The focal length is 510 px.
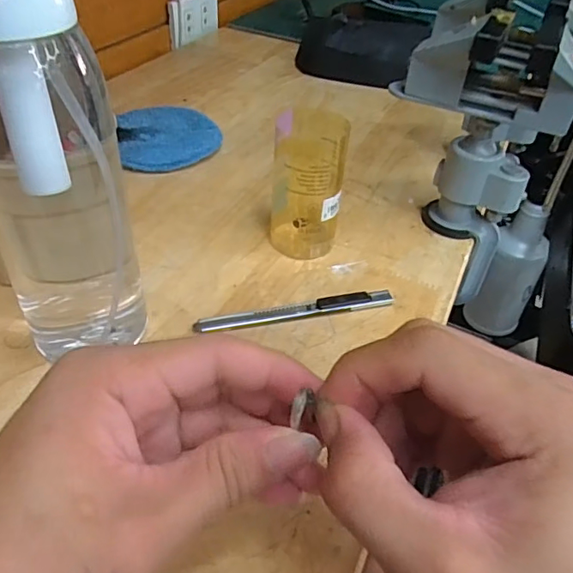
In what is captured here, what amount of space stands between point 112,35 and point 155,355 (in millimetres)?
604

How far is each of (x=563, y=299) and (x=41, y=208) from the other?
0.45m

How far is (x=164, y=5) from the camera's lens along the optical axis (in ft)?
2.34

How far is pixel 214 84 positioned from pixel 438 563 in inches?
23.20

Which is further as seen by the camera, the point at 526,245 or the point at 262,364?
the point at 526,245

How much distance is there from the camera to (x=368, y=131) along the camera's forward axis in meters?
0.56

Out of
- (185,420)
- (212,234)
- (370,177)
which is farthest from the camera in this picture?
(370,177)

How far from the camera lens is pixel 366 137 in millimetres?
546

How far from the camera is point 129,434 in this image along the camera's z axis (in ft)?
0.54

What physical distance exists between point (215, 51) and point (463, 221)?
0.46 metres

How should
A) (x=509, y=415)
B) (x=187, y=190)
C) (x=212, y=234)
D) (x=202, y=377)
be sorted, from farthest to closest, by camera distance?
(x=187, y=190), (x=212, y=234), (x=202, y=377), (x=509, y=415)

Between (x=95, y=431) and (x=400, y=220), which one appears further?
(x=400, y=220)

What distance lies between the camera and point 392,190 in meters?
0.47

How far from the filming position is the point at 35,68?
208 millimetres

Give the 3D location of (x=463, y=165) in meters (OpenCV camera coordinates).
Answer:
(0.135, -0.092, 0.393)

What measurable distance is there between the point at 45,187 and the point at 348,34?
53.1 cm

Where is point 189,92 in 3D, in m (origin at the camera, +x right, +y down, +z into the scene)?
(-0.112, -0.226, 0.598)

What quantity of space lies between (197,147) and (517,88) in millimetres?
270

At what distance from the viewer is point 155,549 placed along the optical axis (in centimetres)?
14.6

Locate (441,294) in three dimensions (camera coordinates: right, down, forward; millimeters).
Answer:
(111, 6, 369)

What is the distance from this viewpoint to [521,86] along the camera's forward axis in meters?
0.35

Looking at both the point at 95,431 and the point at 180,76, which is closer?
the point at 95,431

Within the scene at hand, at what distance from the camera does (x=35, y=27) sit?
0.19 metres
